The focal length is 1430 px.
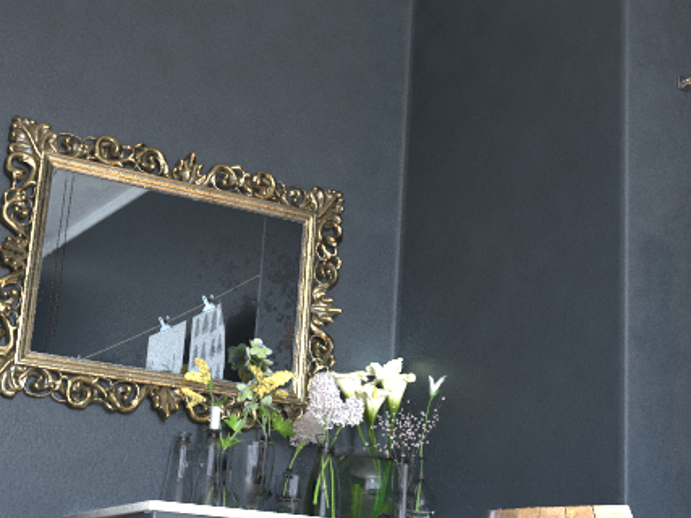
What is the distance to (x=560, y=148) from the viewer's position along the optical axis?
3.89 metres

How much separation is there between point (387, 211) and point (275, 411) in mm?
766

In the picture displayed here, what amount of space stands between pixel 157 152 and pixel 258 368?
685 mm

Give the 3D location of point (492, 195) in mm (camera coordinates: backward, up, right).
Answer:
(-4150, 186, 428)

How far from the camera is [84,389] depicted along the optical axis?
392cm

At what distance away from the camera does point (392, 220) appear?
4.57 meters

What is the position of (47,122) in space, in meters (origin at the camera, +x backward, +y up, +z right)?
(-4.06, 0.38, -0.83)

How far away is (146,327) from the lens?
4.06m

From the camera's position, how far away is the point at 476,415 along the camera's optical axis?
4.02 meters

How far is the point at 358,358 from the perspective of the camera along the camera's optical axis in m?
4.41

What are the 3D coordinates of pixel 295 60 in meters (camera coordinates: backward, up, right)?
(-4.51, 0.62, -0.16)

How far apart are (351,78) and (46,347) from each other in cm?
135

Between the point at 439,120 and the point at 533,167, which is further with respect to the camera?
the point at 439,120

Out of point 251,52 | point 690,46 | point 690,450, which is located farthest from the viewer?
point 251,52

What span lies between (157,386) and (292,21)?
4.15 ft

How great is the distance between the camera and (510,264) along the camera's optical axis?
13.1 ft

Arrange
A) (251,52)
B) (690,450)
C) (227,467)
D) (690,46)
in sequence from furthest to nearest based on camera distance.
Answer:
(251,52) → (227,467) → (690,46) → (690,450)

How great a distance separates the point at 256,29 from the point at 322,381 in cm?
123

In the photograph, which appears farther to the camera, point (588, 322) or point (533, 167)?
point (533, 167)

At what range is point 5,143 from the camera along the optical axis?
399cm

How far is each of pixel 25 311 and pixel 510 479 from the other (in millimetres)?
1369

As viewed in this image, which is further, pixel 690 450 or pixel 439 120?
pixel 439 120

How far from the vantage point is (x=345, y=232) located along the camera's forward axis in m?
4.48
